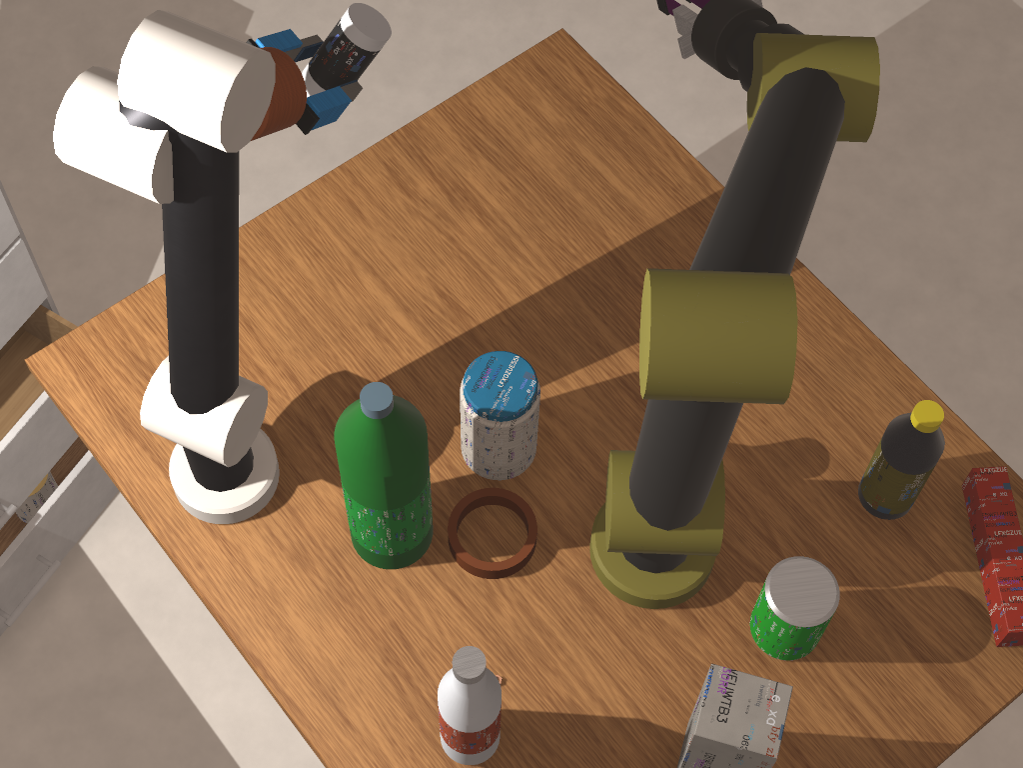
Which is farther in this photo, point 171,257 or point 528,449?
point 528,449

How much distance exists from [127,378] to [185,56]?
62.9cm

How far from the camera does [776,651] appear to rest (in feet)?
5.534

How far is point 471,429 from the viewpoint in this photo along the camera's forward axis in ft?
5.609

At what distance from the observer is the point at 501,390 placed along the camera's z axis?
1676 millimetres

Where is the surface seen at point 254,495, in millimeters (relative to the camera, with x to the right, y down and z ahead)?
(-272, 118, 1745)

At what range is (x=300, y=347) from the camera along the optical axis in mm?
1870

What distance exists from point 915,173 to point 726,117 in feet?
1.131

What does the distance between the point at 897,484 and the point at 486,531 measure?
1.423ft

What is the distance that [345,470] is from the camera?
5.135ft

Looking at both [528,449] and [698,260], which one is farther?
[528,449]

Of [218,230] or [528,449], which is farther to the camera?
[528,449]

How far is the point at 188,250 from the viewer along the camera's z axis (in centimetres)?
143.8

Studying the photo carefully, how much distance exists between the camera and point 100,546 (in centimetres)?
253.9

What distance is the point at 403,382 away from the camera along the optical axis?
185.1 centimetres

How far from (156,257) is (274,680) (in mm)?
1264

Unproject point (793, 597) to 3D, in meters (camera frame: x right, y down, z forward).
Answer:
(0.277, 0.209, 1.623)
